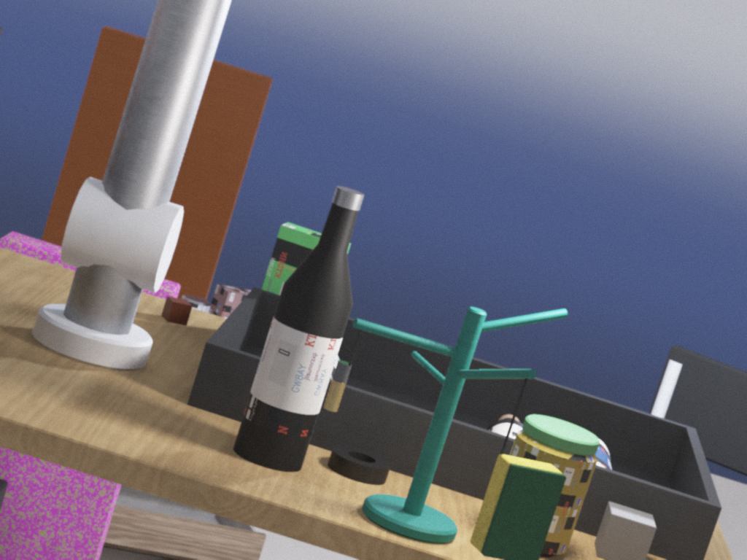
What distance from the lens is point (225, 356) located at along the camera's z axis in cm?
234.1

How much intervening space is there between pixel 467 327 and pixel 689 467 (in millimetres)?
571

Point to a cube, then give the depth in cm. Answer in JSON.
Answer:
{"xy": [176, 310], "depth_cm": 273.2}

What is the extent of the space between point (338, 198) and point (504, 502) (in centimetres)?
38.8

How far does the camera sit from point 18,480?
389.8 cm

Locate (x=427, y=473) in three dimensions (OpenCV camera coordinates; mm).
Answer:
(54, 197, 2138)

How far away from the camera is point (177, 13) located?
93.42 inches

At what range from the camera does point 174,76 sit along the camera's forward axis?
2.378 m

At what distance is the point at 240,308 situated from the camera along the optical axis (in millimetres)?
2578

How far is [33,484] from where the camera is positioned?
3.898 metres

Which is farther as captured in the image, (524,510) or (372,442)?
(372,442)

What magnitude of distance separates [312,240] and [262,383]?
1.868 feet

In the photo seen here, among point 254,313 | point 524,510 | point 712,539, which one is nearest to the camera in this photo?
point 524,510

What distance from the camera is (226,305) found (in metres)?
4.579

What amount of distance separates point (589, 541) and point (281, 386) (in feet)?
1.305

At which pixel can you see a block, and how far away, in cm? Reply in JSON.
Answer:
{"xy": [624, 534], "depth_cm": 225.3}

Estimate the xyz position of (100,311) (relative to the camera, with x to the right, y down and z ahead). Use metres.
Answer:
(-0.312, 0.036, 2.406)

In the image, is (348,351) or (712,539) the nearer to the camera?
(712,539)

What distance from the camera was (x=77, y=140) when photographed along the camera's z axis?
19.028 ft
